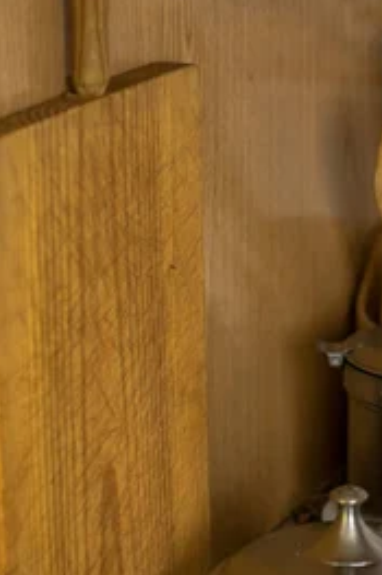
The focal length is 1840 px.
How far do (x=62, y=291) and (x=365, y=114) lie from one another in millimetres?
485

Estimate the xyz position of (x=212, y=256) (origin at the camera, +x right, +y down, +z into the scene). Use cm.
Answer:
(1, -2, 118)

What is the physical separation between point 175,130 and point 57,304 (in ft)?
0.50

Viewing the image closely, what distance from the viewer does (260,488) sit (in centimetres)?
130

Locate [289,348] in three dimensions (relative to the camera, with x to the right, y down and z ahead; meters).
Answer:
(0.07, 0.04, 1.32)

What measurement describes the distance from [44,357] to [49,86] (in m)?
0.15

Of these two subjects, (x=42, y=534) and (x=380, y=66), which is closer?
(x=42, y=534)

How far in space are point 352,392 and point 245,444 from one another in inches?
3.3

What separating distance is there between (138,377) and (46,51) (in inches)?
8.1

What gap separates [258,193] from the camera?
125cm

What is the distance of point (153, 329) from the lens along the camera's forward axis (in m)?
1.09

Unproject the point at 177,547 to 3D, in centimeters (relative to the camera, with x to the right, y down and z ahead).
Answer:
(-1, 16, 114)

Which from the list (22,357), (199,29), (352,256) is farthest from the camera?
(352,256)

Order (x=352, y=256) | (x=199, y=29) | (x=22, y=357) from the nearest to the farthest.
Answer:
(x=22, y=357) < (x=199, y=29) < (x=352, y=256)

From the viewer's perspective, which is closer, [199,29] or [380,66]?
[199,29]

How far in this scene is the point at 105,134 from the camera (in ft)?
3.32

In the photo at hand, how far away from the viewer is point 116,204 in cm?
103

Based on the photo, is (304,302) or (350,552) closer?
(350,552)

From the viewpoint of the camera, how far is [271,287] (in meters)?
1.28

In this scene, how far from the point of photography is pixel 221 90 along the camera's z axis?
3.89ft

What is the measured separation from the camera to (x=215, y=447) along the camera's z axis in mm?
1221

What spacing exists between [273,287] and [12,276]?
0.37 metres

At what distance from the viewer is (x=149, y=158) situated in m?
1.06
